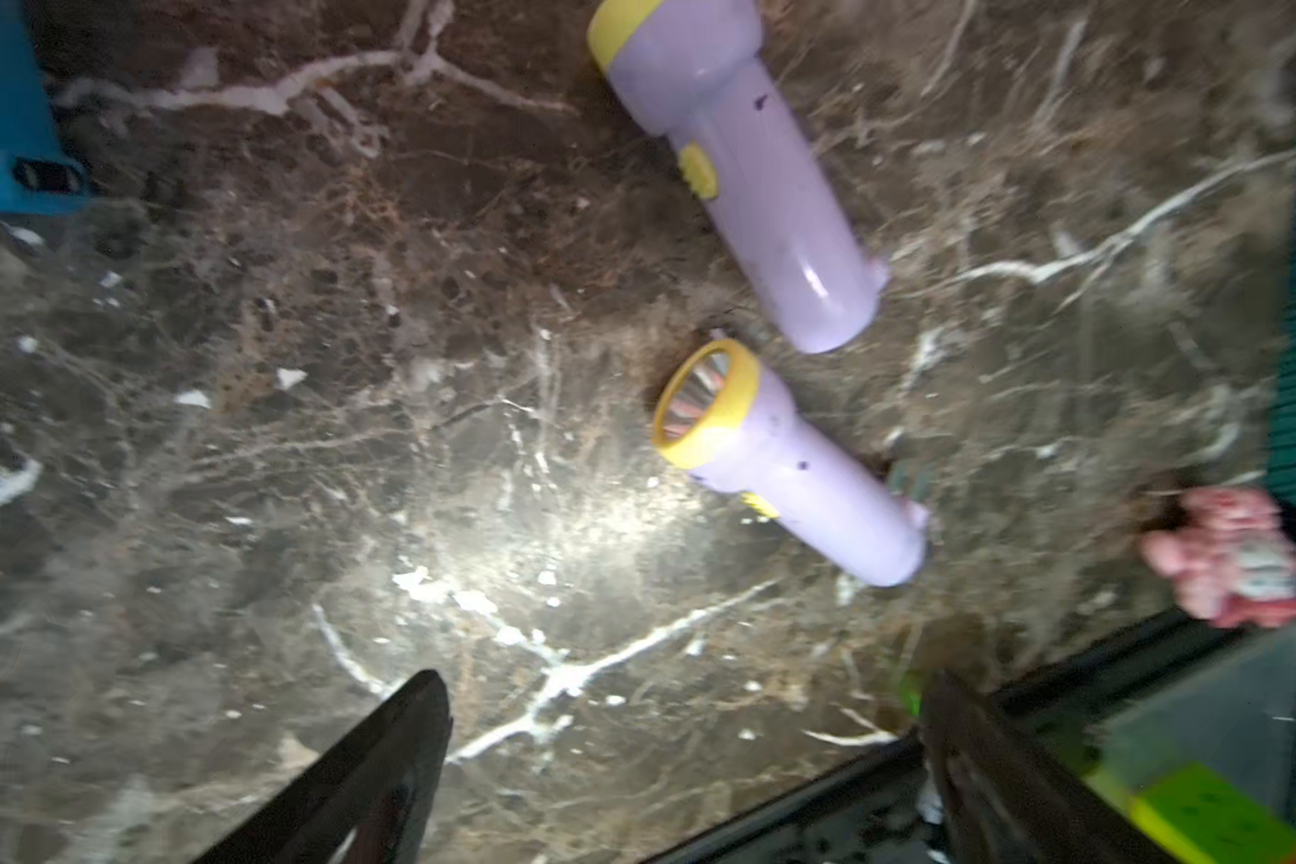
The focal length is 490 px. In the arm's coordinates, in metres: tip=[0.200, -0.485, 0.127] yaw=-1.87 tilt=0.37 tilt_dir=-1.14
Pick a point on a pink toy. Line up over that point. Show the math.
Pink toy: pixel (1231, 562)
Where the gripper would land: (605, 493)
Offset right in the image ≈ 0.317 m
Offset up in the image ≈ -0.054 m
Image right, in the arm's axes = (cos(yaw), sin(yaw)) = (cos(-1.87), sin(-1.87)) = (-0.295, -0.956)
Image up, in the arm's axes = (-sin(yaw), cos(yaw)) = (0.956, -0.295)
Move = offset right × image right + offset up × image up = 0.317 × (-0.295, -0.956) + (-0.054) × (0.956, -0.295) = (-0.145, -0.287) m
New position = tip + move = (0.200, -0.485) + (-0.145, -0.287) = (0.055, -0.772) m
Distance to move = √((-0.145)² + (-0.287)²) = 0.322 m
Lined up before moving (within 0.02 m)? 0.322 ≥ 0.02, so no
